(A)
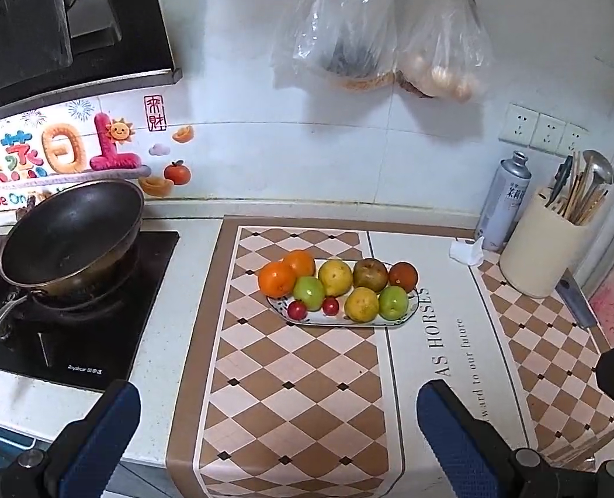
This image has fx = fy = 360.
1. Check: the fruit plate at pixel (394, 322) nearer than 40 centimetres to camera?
no
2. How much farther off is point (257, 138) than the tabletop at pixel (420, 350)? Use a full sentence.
Subtracting the depth of the tabletop at pixel (420, 350) from that of point (257, 138) gives 13.9 centimetres.
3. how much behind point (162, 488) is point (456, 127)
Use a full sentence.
The depth offset of point (456, 127) relative to point (162, 488) is 18.9 centimetres.
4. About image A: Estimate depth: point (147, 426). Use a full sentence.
Judging by eye, point (147, 426) is 43.3 centimetres from the camera.
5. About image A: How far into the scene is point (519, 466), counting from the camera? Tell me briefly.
The distance from the camera to point (519, 466) is 6.4 centimetres.
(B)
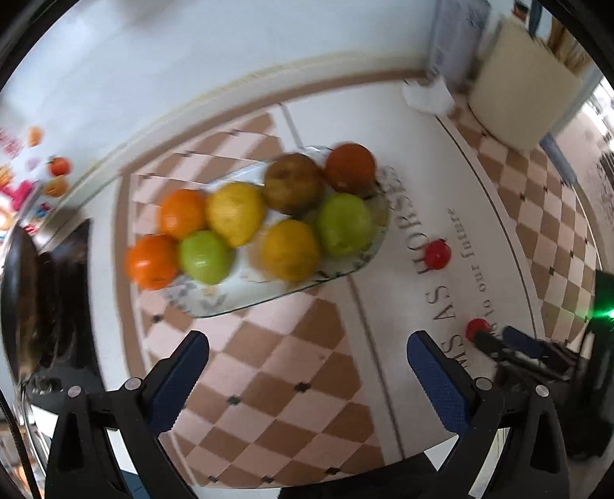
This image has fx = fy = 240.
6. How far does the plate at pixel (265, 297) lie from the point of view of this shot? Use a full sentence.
Judging by eye, the plate at pixel (265, 297) is 23.3 centimetres from the camera.
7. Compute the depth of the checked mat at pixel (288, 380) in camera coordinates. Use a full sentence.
The photo places the checked mat at pixel (288, 380) at a depth of 23.2 centimetres.
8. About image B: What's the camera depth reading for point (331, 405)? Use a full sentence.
Seen from the camera, point (331, 405) lies at a depth of 21.9 centimetres.
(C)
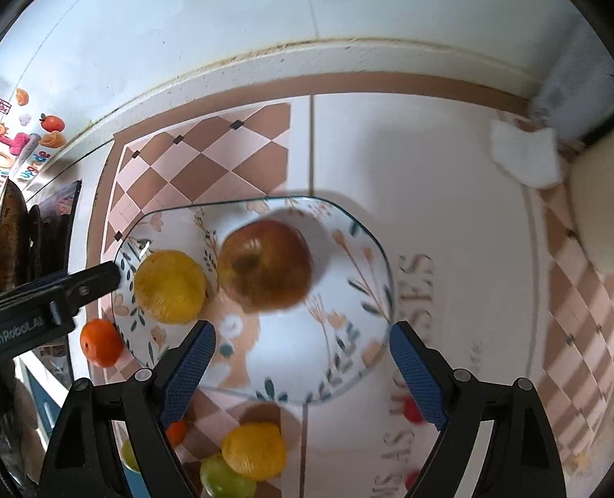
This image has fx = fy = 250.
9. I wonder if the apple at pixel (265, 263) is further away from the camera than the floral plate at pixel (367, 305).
no
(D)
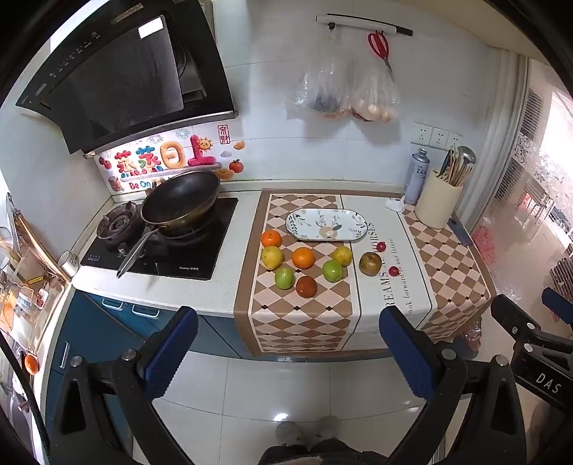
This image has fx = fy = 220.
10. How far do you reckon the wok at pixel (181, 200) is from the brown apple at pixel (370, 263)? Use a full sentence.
The direct distance between the wok at pixel (181, 200) and the brown apple at pixel (370, 263) works out to 71.4 centimetres.
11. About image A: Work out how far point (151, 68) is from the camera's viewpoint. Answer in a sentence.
The distance between the camera and point (151, 68) comes out to 51.4 centimetres.
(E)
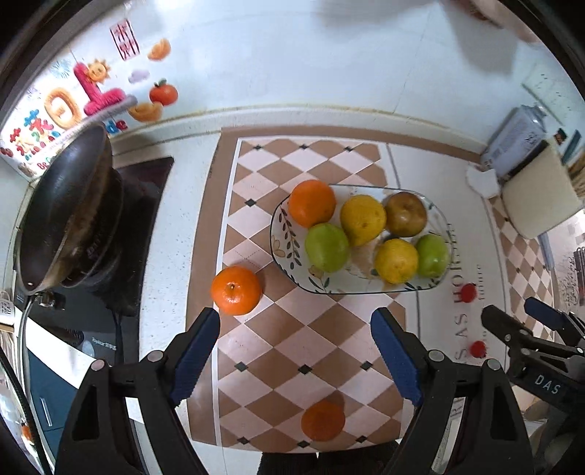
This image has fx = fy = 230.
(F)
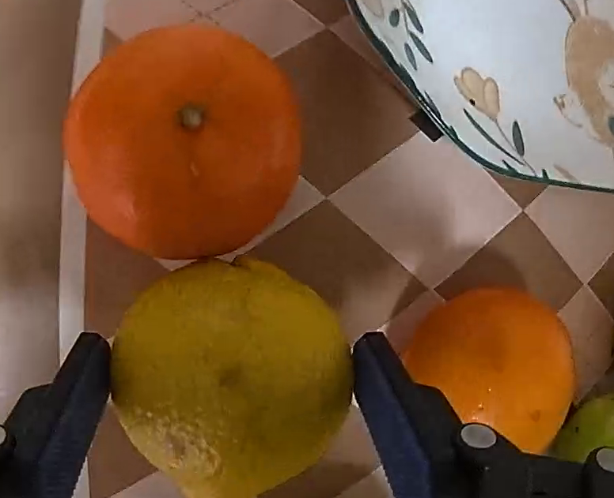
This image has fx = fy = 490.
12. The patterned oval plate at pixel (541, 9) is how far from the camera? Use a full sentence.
Judging by eye, the patterned oval plate at pixel (541, 9) is 17.3 centimetres from the camera.
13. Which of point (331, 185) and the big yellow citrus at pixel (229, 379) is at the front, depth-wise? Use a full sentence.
In the depth comparison of point (331, 185) and the big yellow citrus at pixel (229, 379), the closer one is the big yellow citrus at pixel (229, 379).
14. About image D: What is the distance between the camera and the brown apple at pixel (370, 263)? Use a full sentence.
The estimated depth of the brown apple at pixel (370, 263) from the camera is 57.9 centimetres.
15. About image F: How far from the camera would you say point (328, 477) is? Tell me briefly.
The z-distance from the camera to point (328, 477) is 16.6 centimetres.
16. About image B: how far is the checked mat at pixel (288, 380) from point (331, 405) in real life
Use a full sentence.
A string stretched from point (331, 405) to the checked mat at pixel (288, 380) would measure 5.4 centimetres.
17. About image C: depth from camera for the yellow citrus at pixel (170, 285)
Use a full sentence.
The yellow citrus at pixel (170, 285) lies at roughly 16.2 centimetres from the camera.
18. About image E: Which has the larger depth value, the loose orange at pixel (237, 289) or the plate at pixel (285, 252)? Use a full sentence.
Measured from the camera, the farther of the loose orange at pixel (237, 289) and the plate at pixel (285, 252) is the plate.
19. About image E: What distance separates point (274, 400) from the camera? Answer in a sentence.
The distance between the camera and point (274, 400) comes out to 24.7 centimetres.
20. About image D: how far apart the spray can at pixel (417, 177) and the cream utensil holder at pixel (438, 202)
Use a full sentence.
In the real scene, the spray can at pixel (417, 177) and the cream utensil holder at pixel (438, 202) are separated by 14.6 centimetres, point to point.
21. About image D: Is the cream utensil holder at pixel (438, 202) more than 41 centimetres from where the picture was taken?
yes
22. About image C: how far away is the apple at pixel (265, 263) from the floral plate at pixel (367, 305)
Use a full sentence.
Between the floral plate at pixel (367, 305) and the apple at pixel (265, 263), the distance is 8.2 centimetres.
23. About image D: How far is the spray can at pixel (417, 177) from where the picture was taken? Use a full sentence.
Judging by eye, the spray can at pixel (417, 177) is 74.0 centimetres from the camera.
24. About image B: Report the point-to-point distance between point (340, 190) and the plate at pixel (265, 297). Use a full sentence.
The distance of point (340, 190) from the plate at pixel (265, 297) is about 12.7 centimetres.
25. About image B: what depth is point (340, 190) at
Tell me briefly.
The depth of point (340, 190) is 23.0 centimetres.
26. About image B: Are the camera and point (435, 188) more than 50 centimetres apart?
no
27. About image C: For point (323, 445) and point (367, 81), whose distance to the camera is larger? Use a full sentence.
Comparing how far point (323, 445) and point (367, 81) are from the camera, the farther is point (367, 81).
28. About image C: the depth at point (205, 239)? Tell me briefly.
Point (205, 239) sits 21.4 centimetres from the camera.
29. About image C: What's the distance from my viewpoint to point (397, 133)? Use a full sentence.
The estimated depth of point (397, 133) from the camera is 20.9 centimetres.
